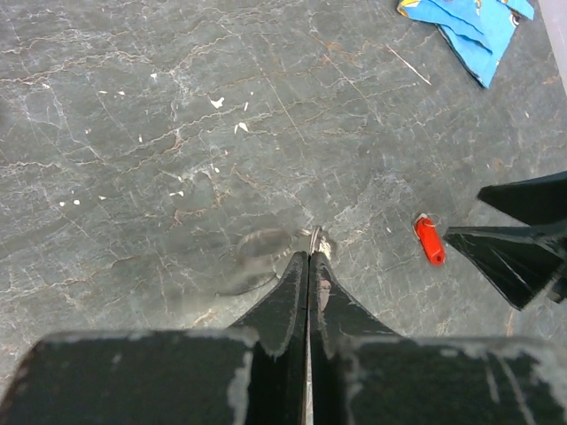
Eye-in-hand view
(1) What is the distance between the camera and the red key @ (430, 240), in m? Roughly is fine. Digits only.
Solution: 0.36
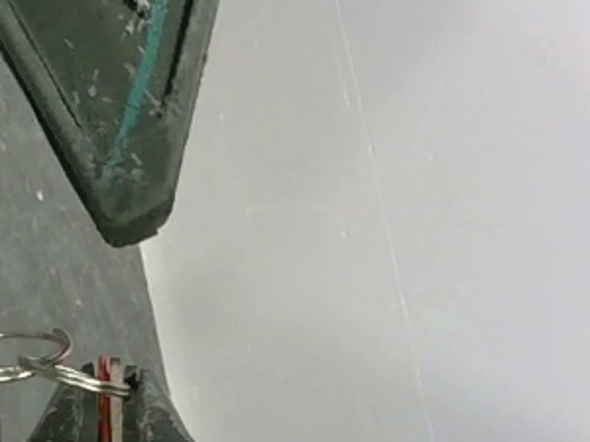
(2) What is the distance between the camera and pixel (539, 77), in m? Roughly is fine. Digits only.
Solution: 0.76
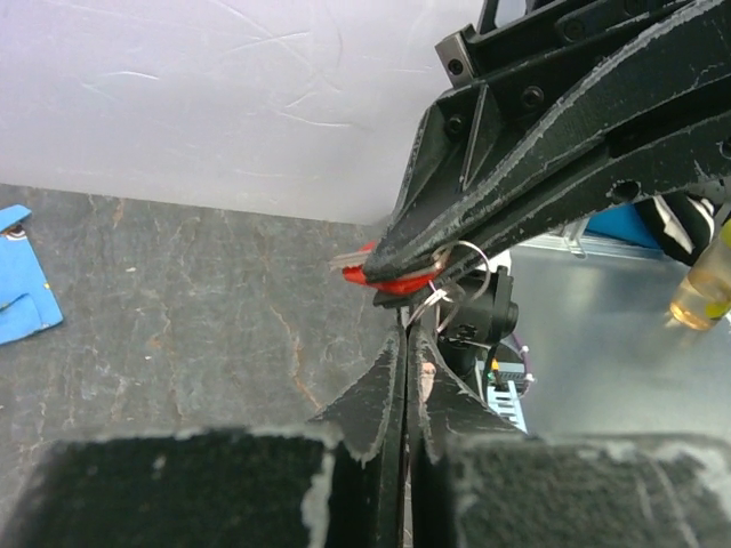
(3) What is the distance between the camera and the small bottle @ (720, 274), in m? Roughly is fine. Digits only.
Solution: 0.62
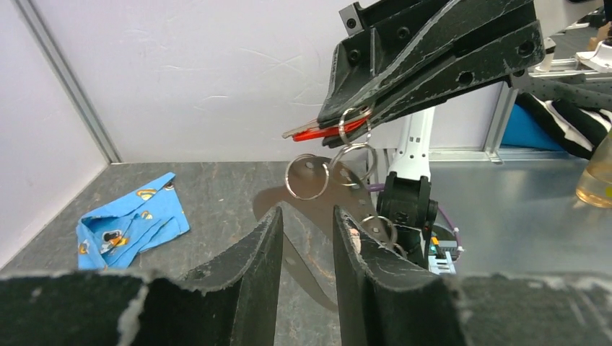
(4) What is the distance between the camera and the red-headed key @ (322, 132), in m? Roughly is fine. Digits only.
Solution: 0.15
